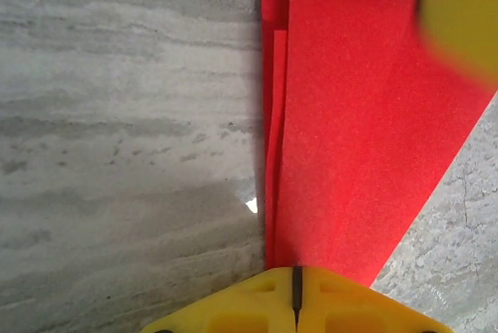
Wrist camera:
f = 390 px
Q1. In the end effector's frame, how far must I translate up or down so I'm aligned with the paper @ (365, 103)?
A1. Go 39 mm up.

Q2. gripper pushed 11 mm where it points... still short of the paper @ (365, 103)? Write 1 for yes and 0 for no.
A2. 1

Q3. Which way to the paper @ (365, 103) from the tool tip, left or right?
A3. Right, judging by the image.

